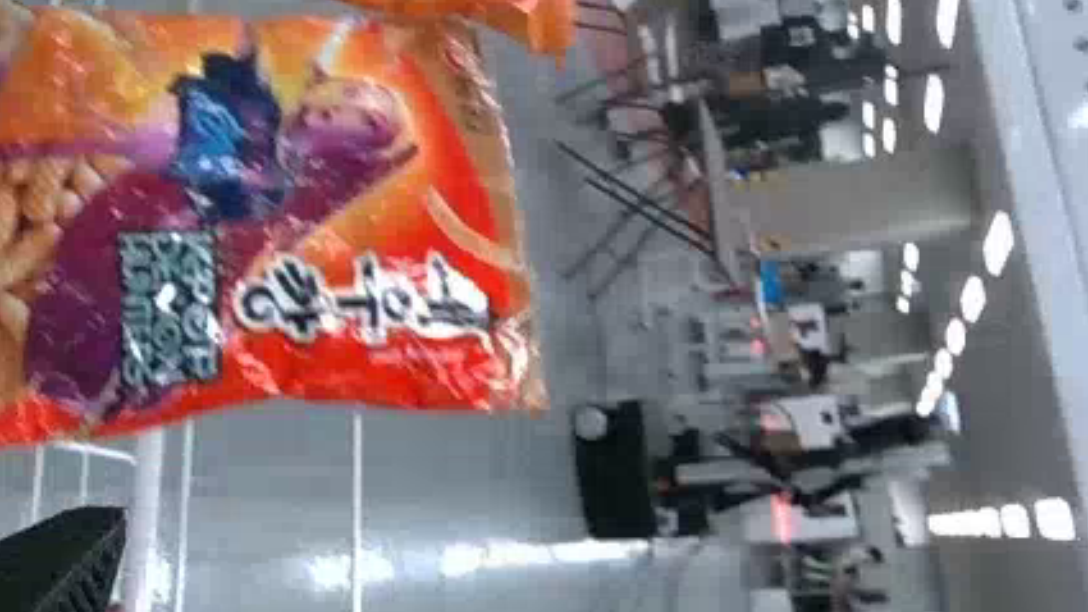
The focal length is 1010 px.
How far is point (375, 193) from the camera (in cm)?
37.2
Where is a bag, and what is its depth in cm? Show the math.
Pixel: (193, 213)
Edges: (176, 17), (215, 404)
Apparent span = √((215 − 176)² + (404 − 17)²) = 389 px
Physical span ≈ 14.3 cm
Distance from the camera = focal length × physical span ÷ apparent span = 1010 × 14.3 ÷ 389 = 37.1 cm
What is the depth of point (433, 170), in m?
0.384
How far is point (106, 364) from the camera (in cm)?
32.4
